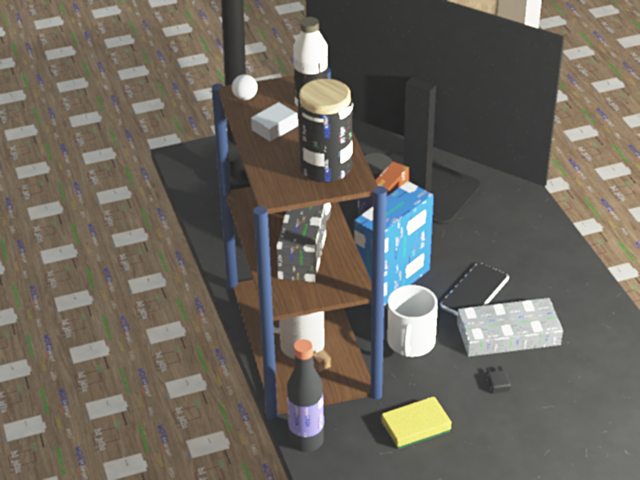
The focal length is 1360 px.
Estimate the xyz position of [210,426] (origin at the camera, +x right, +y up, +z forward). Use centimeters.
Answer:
(-27.6, -47.0, 343.6)

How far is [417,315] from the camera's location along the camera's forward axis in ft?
8.48

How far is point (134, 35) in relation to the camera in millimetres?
4830

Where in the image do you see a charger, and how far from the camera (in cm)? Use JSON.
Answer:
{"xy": [498, 381], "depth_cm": 245.8}

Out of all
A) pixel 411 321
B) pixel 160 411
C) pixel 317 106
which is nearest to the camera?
pixel 317 106

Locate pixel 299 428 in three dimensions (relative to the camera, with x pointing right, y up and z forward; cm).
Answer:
(-3.5, -32.2, 232.8)

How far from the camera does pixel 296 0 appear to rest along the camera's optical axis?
5.00 meters

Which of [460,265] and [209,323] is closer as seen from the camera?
[460,265]

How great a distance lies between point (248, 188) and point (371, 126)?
62.7cm

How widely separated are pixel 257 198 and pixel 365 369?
502mm

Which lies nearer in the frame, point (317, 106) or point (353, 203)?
point (317, 106)

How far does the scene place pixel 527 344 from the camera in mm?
2538

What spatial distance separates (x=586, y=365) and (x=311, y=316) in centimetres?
51.8

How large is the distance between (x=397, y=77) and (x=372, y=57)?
0.07m

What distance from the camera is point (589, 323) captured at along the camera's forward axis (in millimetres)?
2596

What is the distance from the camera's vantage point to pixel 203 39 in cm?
480.4

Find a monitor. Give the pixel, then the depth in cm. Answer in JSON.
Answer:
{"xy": [447, 87], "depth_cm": 270.5}

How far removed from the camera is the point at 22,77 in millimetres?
4639

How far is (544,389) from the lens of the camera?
8.099 ft
